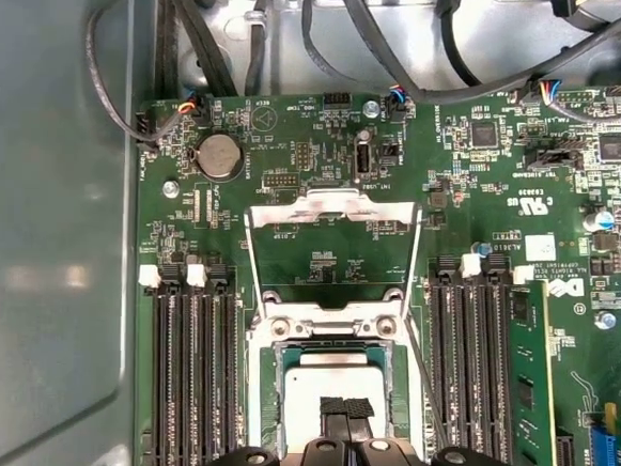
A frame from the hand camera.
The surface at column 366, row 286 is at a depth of 19 centimeters.
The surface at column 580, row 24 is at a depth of 18 centimeters.
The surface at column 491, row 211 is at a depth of 19 centimeters.
